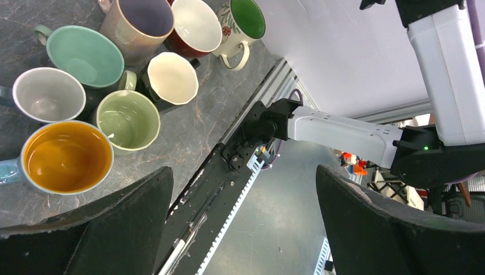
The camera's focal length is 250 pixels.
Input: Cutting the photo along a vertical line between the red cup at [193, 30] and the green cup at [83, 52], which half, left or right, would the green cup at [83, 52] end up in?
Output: left
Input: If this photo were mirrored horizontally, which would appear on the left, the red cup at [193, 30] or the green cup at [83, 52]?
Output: the red cup
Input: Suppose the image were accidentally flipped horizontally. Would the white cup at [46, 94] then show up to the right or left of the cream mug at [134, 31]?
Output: right
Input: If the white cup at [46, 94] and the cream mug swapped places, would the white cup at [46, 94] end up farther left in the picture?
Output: no
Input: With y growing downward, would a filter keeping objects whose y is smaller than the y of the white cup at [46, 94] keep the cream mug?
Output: yes
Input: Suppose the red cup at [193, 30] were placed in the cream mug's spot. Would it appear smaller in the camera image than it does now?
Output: no
